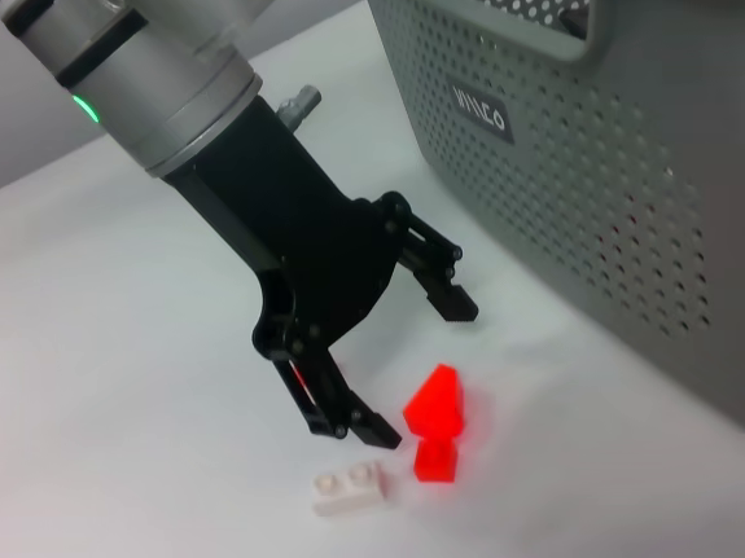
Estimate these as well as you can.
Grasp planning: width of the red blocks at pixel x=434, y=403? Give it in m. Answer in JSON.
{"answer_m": 0.026}

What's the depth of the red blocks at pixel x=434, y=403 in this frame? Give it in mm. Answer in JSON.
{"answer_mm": 349}

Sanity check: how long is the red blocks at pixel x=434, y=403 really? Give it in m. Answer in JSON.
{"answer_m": 0.052}

